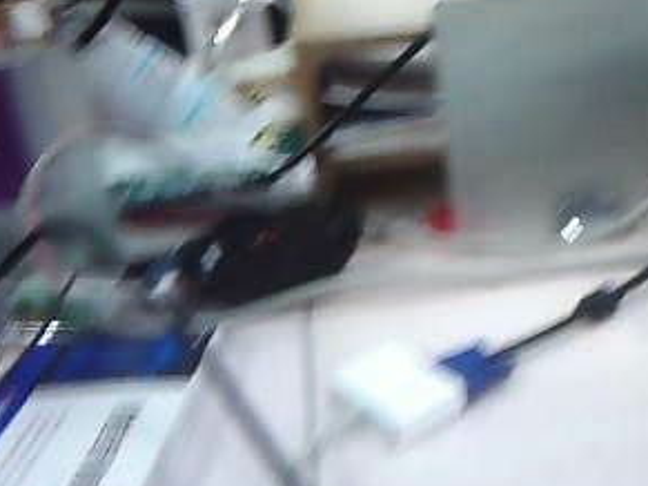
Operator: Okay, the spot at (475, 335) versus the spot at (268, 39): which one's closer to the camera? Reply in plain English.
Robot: The spot at (475, 335) is nearer.
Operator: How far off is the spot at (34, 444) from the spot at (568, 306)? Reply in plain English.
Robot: About 27.8 centimetres, straight-line.
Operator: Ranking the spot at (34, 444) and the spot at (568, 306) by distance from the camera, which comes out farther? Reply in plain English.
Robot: The spot at (568, 306).
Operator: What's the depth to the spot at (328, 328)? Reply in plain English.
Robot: It's about 57.9 centimetres away.
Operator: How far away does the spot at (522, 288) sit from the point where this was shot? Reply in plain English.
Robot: 58.4 centimetres from the camera.
